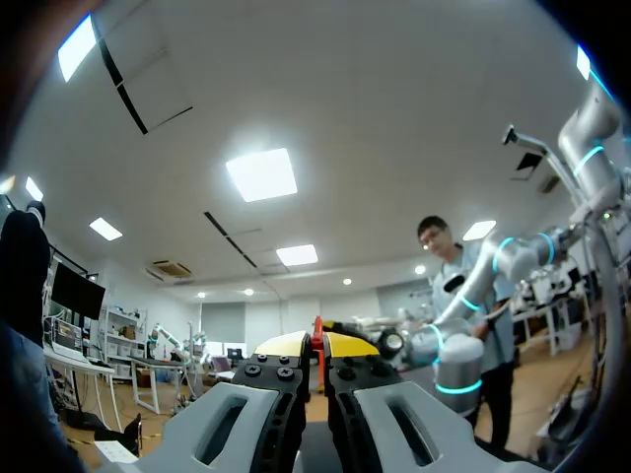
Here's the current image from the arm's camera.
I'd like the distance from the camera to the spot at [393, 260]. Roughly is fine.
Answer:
413 cm
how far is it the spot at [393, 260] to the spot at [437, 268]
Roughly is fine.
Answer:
169 cm
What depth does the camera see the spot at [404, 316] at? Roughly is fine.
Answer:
189 cm
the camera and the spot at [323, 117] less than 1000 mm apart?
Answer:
no
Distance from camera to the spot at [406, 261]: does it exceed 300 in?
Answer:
no
